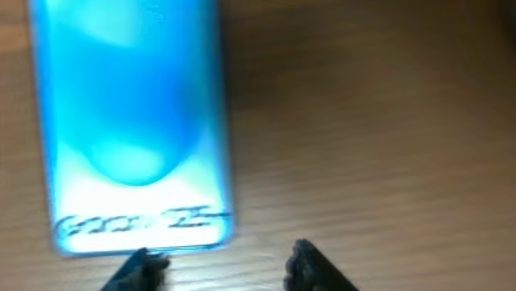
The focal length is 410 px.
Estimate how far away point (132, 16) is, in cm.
15.9
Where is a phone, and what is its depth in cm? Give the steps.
Pixel: (124, 13)
Edge pixels: (36, 88), (222, 71)
Apparent size = √((222 - 36)² + (88 - 71)²) = 187 px
Physical size ≈ 7.9 cm
Depth = focal length × physical size / apparent size = 410 × 7.9 / 187 = 17.3 cm
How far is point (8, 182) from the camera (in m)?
0.175
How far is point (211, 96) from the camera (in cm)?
16.2
